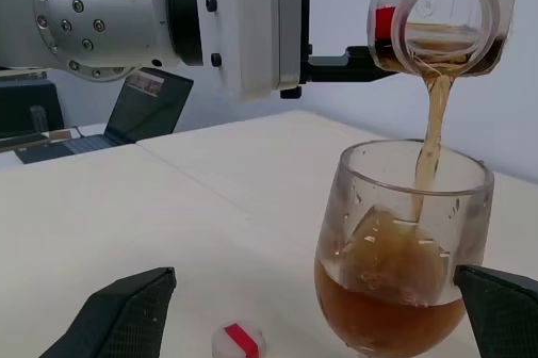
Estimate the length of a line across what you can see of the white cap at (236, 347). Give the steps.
Actual size ≈ 3.9 cm
Edge pixels: (212, 347), (265, 347)
Size in the image = 265 - 212 = 53 px
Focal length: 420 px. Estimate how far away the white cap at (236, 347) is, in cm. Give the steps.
Depth = focal length * actual size / size in the image = 420 * 3.9 / 53 = 30.9 cm
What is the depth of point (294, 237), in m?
0.45
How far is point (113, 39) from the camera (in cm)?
21.3
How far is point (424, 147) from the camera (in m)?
0.19
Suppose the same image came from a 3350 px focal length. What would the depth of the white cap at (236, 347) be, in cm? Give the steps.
Depth = focal length * actual size / size in the image = 3350 * 3.9 / 53 = 246.5 cm
